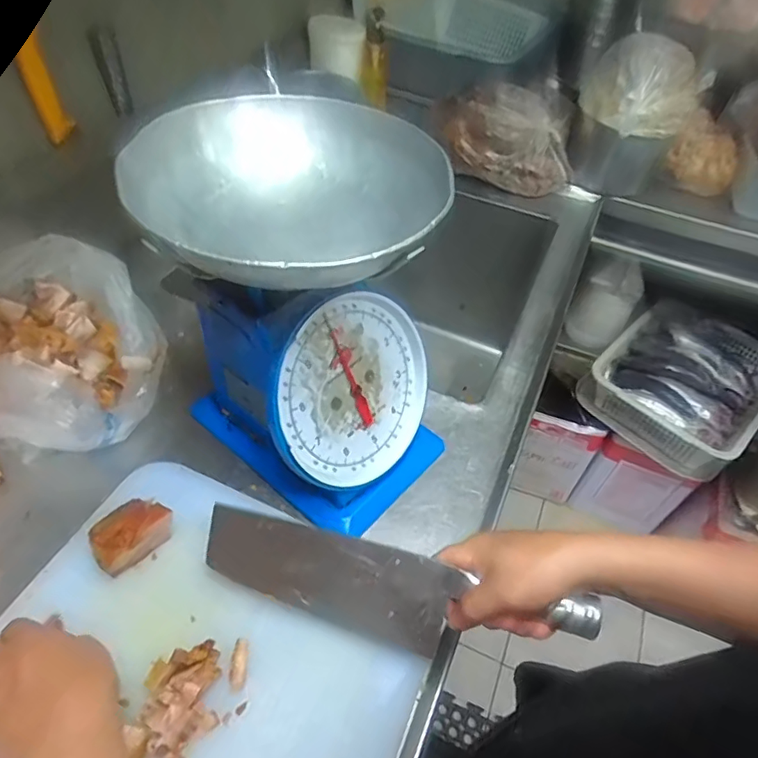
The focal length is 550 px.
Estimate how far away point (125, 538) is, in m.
0.481
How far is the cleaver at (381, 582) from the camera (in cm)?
46.4
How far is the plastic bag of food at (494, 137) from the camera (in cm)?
104.1
